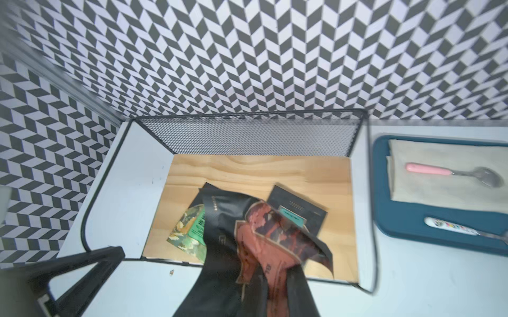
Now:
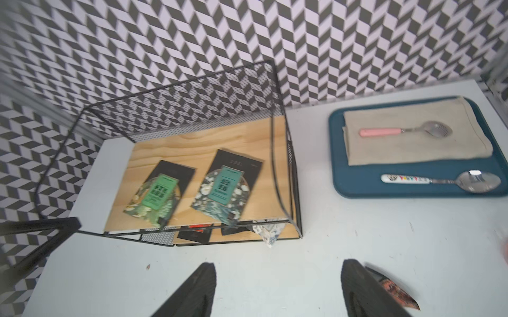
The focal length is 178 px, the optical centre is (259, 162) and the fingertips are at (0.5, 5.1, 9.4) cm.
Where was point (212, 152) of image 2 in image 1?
[266, 185]
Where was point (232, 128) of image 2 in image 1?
[289, 160]
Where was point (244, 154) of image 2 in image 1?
[305, 197]
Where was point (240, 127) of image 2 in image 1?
[298, 161]
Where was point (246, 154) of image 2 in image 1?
[307, 196]
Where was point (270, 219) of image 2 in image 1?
[337, 280]
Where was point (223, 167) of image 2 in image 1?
[280, 208]
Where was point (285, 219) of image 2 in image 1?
[353, 282]
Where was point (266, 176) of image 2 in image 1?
[331, 229]
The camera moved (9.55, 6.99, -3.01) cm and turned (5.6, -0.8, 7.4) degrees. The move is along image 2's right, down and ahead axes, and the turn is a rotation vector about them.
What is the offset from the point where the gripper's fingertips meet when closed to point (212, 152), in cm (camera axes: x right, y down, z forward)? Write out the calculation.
In image 1: (266, 185)
Lens distortion: small
Corrected for the turn = (266, 185) rotated by (-5.6, 0.8, -7.4) degrees = (273, 202)
Shift in x = 273 − 212 = 61 px
Pixels from centre = 273 − 259 = 14 px
Depth = (focal length × move right − pixels from centre × move ahead) ÷ shift = (178 × 9.55 − 14 × (-3.01)) ÷ 61 = (1699.9 − (-42.14)) ÷ 61 = 1742.04 ÷ 61 = 28.6 cm
Right of the camera = (x − centre x) × depth ÷ focal length = (212 − 259) × 28.6 ÷ 178 = -7.6 cm
Down from the camera = (y − centre y) × depth ÷ focal length = (152 − 162) × 28.6 ÷ 178 = -1.6 cm
From the fingertips = (right, down, depth) − fingertips = (-7.6, -1.6, 28.6) − (0.5, 5.1, 9.4) = (-8.1, -6.7, 19.2) cm
Between the fingers? no
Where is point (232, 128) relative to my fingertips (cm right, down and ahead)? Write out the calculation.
In image 1: (289, 160)
Lens distortion: small
Corrected for the turn = (289, 160) rotated by (-5.6, 0.8, -7.4) degrees = (292, 173)
Shift in x = 292 − 232 = 60 px
Pixels from centre = 292 − 259 = 33 px
Depth = (focal length × move right − pixels from centre × move ahead) ÷ shift = (178 × 9.55 − 33 × (-3.01)) ÷ 60 = (1699.9 − (-99.33)) ÷ 60 = 1799.23 ÷ 60 = 30.0 cm
Right of the camera ≈ -4.5 cm
Down from the camera ≈ -5.4 cm
From the fingertips = (right, down, depth) − fingertips = (-4.5, -5.4, 30.0) − (0.5, 5.1, 9.4) = (-5.0, -10.5, 20.6) cm
Between the fingers? no
